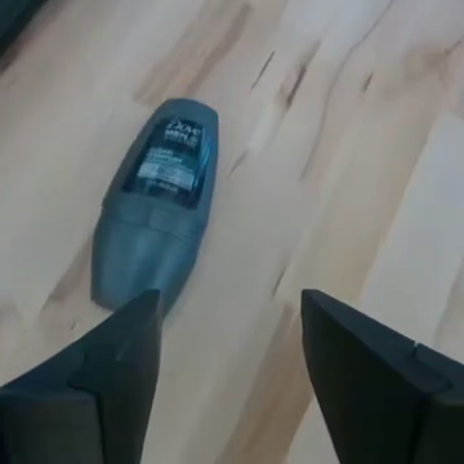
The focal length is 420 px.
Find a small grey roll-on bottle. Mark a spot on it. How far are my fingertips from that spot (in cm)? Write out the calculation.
Where the fingertips would meet: pixel (238, 309), depth ≈ 11.0 cm
Small grey roll-on bottle: pixel (159, 200), depth ≈ 16.9 cm
Forward = object depth − fingertip depth = 16.9 − 11.0 = 5.9 cm
Right of the fingertips ≈ -2.6 cm
Down from the fingertips ≈ -3.3 cm
Total distance = √(forward² + right² + down²) = √(5.9² + (-2.6)² + (-3.3)²) = 7.2 cm
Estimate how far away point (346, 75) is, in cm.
24.3
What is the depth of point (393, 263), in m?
0.217
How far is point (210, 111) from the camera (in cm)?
20.7
